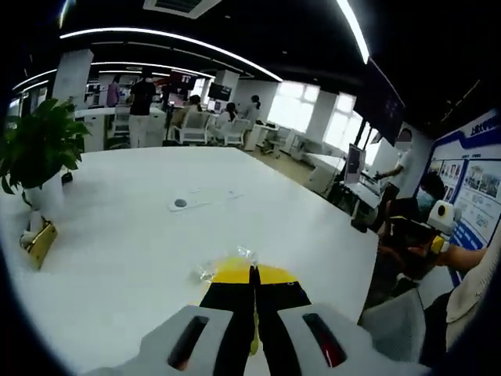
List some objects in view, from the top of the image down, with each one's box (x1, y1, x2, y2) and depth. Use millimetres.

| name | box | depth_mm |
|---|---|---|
| black monitor | [168, 71, 197, 92] | 2452 |
| black monitor | [208, 83, 232, 102] | 3183 |
| white office chair | [108, 105, 130, 137] | 1965 |
| white office chair | [173, 112, 210, 144] | 2440 |
| white office chair | [214, 119, 250, 146] | 3047 |
| white desk | [244, 124, 279, 151] | 4382 |
| white office chair | [265, 128, 290, 158] | 4828 |
| white desk | [345, 183, 380, 209] | 863 |
| clear plastic bag | [194, 247, 258, 283] | 370 |

